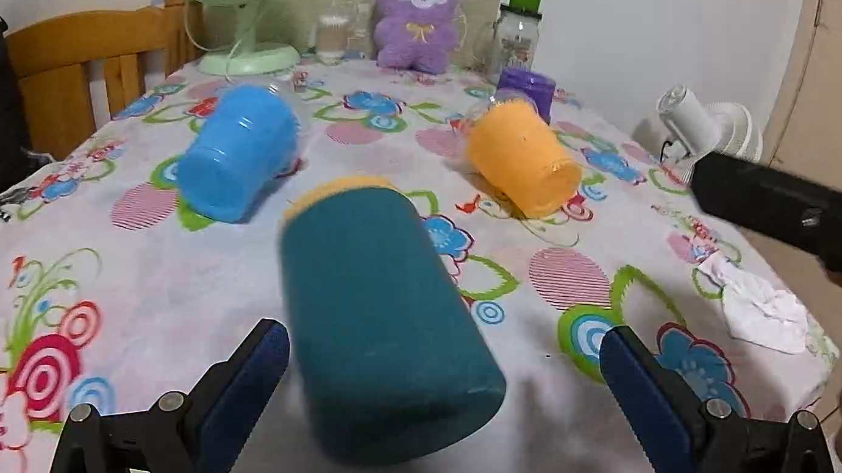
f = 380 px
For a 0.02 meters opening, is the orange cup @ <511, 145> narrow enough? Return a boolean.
false
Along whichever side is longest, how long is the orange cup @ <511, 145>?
8.7 centimeters
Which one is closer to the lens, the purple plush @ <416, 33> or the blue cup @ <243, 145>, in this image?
the blue cup
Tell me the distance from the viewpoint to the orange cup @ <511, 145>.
25.2 centimeters
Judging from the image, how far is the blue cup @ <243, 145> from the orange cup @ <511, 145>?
17.3 centimeters
